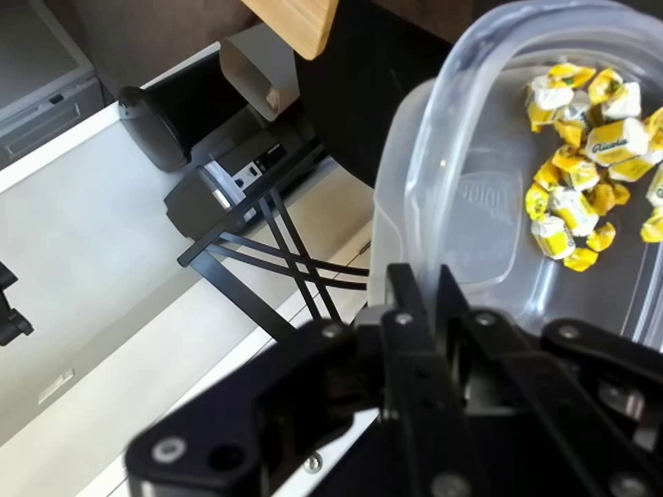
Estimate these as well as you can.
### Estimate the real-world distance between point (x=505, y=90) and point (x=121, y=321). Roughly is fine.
205 centimetres.

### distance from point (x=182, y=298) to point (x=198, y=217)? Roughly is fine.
32 centimetres.

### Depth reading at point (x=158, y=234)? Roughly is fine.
208 centimetres.

